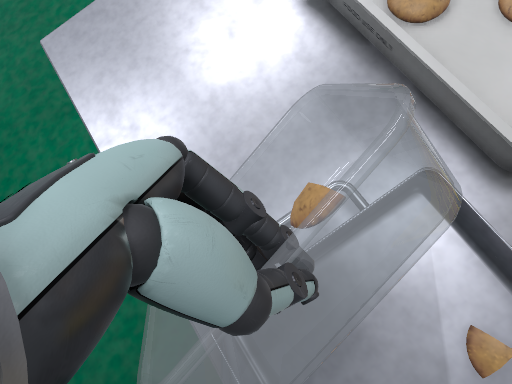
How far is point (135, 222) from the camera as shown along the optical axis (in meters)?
0.076

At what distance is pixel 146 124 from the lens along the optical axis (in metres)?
0.434

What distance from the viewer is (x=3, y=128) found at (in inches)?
60.07

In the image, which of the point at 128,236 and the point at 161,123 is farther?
the point at 161,123

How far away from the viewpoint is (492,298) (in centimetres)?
30.8

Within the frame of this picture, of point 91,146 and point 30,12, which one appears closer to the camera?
point 91,146

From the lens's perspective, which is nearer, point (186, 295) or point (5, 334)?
point (5, 334)

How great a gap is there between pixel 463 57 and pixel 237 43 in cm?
25.2

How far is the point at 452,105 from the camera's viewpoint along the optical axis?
0.337m

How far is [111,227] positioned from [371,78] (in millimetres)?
378

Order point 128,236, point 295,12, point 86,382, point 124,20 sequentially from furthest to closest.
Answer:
point 86,382 > point 124,20 > point 295,12 > point 128,236

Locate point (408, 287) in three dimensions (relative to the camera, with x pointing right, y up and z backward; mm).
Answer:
(139, -87, -324)

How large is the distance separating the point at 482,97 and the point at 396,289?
0.687ft

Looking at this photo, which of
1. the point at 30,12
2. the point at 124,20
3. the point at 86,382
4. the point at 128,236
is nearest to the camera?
the point at 128,236

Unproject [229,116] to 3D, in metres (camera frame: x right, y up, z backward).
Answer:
(-0.031, 0.088, -0.413)

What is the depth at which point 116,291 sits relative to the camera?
66mm

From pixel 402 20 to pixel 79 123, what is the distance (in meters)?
1.376

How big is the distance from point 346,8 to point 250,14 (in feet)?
0.395

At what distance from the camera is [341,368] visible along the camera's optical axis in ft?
1.042

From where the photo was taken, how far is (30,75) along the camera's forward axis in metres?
1.575

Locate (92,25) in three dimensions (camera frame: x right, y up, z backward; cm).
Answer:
(-22.9, 23.3, -49.8)

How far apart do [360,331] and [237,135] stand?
23.8 centimetres

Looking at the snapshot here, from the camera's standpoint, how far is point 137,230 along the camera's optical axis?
0.075 meters
